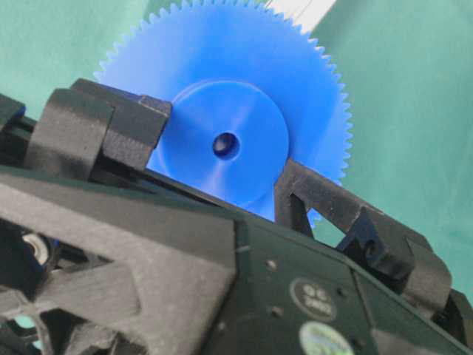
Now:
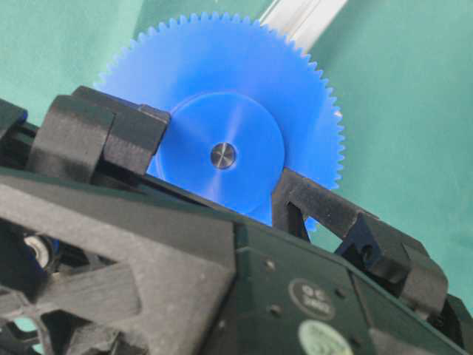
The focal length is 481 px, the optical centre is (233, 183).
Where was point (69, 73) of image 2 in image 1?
[78, 66]
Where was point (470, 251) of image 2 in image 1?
[459, 245]
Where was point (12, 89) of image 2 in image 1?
[24, 81]
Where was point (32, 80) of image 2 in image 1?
[43, 72]
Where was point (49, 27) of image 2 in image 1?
[61, 23]
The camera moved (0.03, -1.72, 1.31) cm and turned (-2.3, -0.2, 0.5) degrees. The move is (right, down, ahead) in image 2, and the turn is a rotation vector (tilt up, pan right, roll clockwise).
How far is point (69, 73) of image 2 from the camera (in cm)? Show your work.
In image 1: (78, 66)
Lens distortion: small
With the camera's turn undone = (78, 66) rotated by (2.3, 0.2, -0.5) degrees = (77, 47)
Disparity in y = 47 - 73 = -26 px
Pixels from centre = 47 - 183 = -136 px
Depth = (focal length * move down - pixels from centre * move ahead) / disparity = (481 * (-1.72) - (-136) * 1.31) / (-26) = (-827.32 - (-178.16)) / (-26) = -649.16 / (-26) = 25.0 cm
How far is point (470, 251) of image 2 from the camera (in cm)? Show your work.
In image 1: (459, 245)
Lens distortion: small
With the camera's turn undone = (459, 245) rotated by (2.3, 0.2, -0.5) degrees = (461, 224)
Disparity in y = 224 - 251 = -27 px
Pixels from centre = 224 - 183 = 41 px
Depth = (focal length * move down - pixels from centre * move ahead) / disparity = (481 * (-1.72) - 41 * 1.31) / (-27) = (-827.32 - 53.71) / (-27) = -881.03 / (-27) = 32.6 cm
